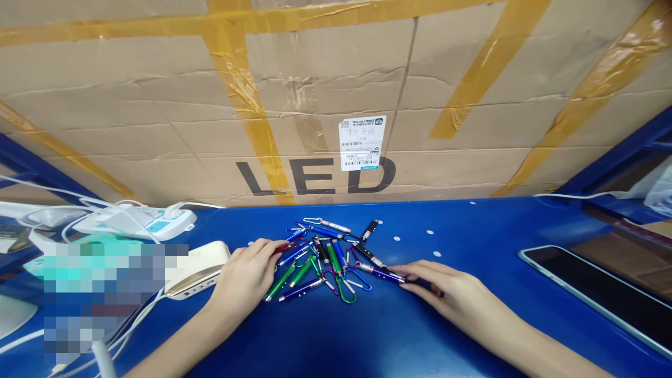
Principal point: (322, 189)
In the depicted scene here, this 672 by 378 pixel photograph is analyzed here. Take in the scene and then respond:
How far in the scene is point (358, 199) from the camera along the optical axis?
413 mm

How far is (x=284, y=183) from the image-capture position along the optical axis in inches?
15.03

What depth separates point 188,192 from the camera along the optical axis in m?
0.406

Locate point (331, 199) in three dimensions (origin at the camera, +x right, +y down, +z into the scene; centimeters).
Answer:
(2.2, 3.2, 41.5)

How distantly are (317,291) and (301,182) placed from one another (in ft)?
0.850

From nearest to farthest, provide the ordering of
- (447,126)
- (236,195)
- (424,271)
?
1. (424,271)
2. (447,126)
3. (236,195)

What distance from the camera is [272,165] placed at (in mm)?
345

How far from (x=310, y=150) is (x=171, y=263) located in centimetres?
31.5

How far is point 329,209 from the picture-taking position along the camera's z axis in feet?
1.437

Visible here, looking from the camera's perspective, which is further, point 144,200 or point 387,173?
point 144,200

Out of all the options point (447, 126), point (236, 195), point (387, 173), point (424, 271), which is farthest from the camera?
point (236, 195)

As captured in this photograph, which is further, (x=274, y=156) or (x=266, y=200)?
(x=266, y=200)

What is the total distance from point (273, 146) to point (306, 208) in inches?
8.66

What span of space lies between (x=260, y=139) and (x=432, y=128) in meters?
0.295

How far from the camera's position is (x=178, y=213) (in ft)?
1.229

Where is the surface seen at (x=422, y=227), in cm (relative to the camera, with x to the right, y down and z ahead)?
(24.0, 12.1, 39.6)

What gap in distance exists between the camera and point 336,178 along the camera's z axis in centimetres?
36.6

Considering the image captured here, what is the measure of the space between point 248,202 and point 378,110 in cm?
38.9

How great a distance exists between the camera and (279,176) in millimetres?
365

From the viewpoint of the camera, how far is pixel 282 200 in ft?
1.401

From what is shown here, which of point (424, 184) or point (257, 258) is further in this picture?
point (424, 184)

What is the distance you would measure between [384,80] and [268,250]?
348 millimetres

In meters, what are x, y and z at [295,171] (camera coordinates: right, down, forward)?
(-0.057, -0.053, 0.356)
